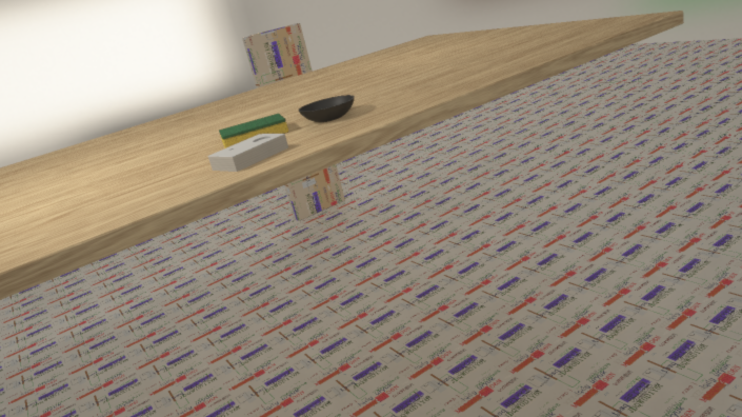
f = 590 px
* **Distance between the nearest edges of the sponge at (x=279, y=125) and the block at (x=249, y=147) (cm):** 6.0
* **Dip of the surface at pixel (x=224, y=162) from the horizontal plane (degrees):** 89
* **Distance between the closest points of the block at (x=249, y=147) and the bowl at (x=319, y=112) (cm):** 10.4
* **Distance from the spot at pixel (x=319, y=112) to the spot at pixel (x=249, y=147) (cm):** 18.0
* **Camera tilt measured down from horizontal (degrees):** 21
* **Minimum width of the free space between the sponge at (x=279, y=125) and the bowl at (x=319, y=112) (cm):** 2.8
